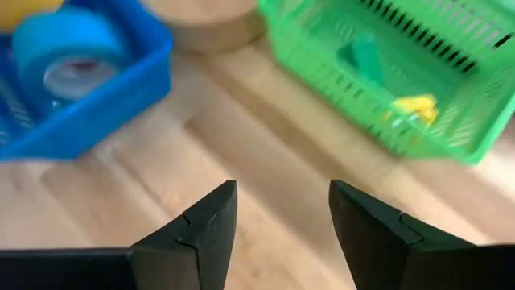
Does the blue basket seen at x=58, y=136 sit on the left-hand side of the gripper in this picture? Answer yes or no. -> yes
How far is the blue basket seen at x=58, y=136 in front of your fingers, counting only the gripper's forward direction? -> The blue basket seen at x=58, y=136: 3.9 centimeters.
